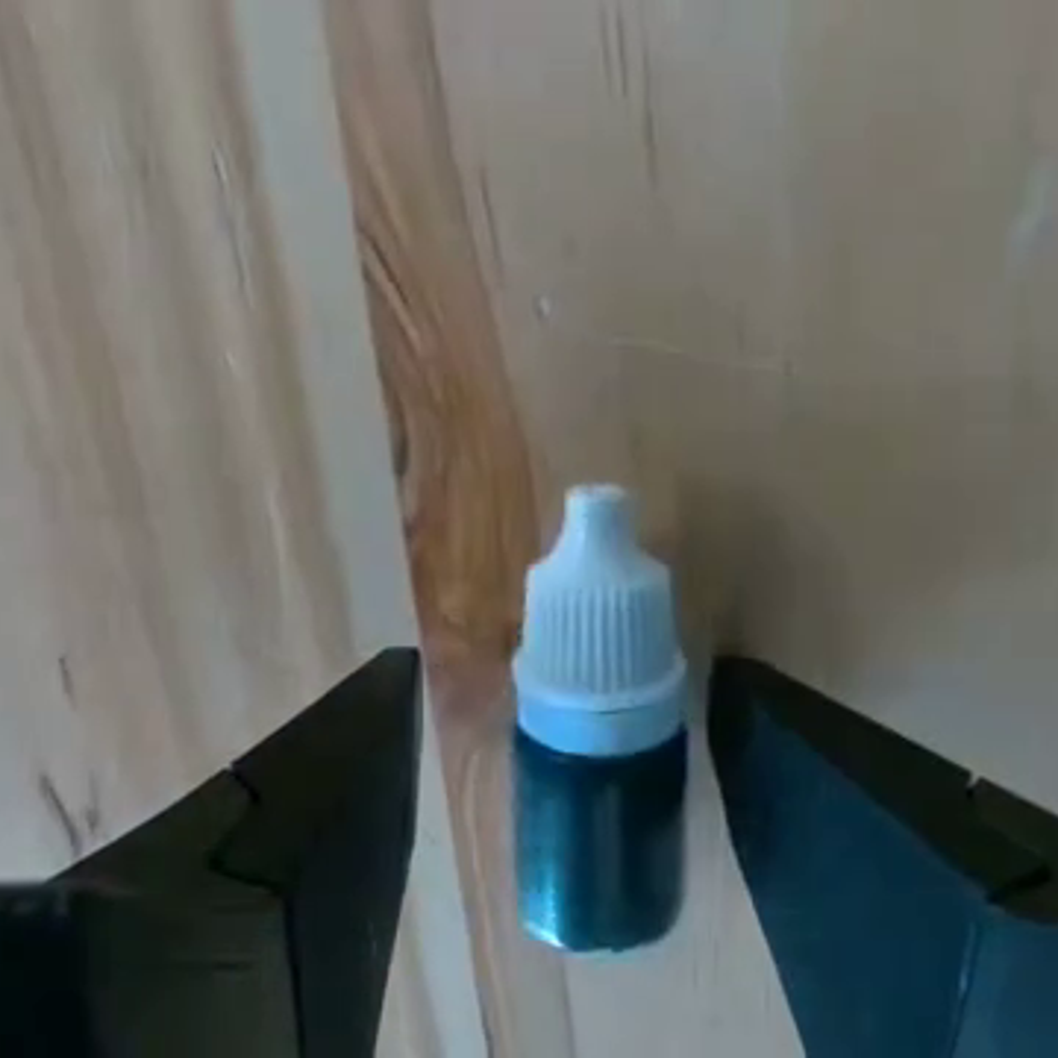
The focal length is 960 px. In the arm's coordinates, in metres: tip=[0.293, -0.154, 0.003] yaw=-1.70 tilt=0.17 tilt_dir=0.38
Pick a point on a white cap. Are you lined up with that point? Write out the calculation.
White cap: at (598, 627)
Spot straight below the gripper: (587, 702)
Error right in the image ≈ 0.000 m
Error up in the image ≈ 0.012 m
Image right, in the arm's axes = (cos(yaw), sin(yaw)) = (cos(-1.70), sin(-1.70)) = (-0.129, -0.992)
Image up, in the arm's axes = (-sin(yaw), cos(yaw)) = (0.992, -0.129)
Move = error right · image right + error up · image up = 0.000 · (-0.129, -0.992) + 0.012 · (0.992, -0.129) = (0.012, -0.002) m
New position = tip + move = (0.293, -0.154) + (0.012, -0.002) = (0.305, -0.156) m
Distance to move = √(0.012² + (-0.002)²) = 0.012 m
Lined up (within 0.02 m)? 0.012 < 0.02, so yes
